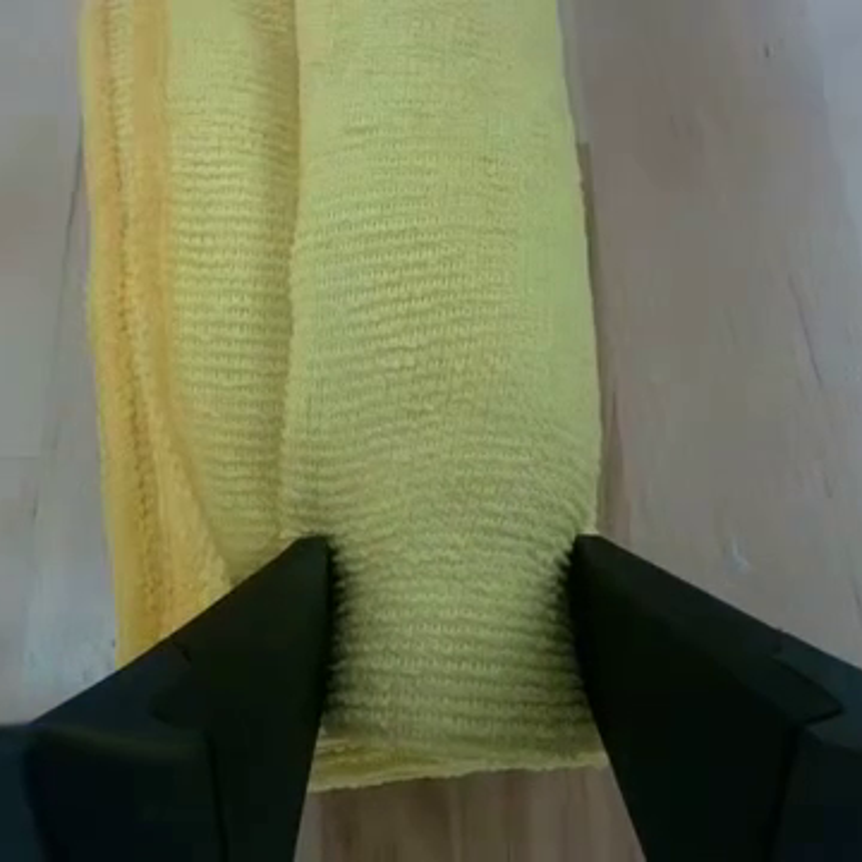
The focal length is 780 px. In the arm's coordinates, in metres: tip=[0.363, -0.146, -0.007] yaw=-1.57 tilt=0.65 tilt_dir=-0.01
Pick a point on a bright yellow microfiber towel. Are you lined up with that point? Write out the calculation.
Bright yellow microfiber towel: at (341, 312)
Going straight down, the gripper lands at: (442, 574)
Error right in the picture ≈ -0.015 m
Error up in the picture ≈ 0.034 m
Picture right, in the arm's axes = (cos(yaw), sin(yaw)) = (cos(-1.57), sin(-1.57)) = (0.001, -1.000)
Picture up, in the arm's axes = (-sin(yaw), cos(yaw)) = (1.000, 0.001)
Move = error right × picture right + error up × picture up = -0.015 × (0.001, -1.000) + 0.034 × (1.000, 0.001) = (0.034, 0.015) m
Goal = tip + move = (0.363, -0.146) + (0.034, 0.015) = (0.397, -0.131) m
Length of the move = √(0.034² + 0.015²) = 0.037 m
Lined up (within 0.02 m)? 0.037 ≥ 0.02, so no
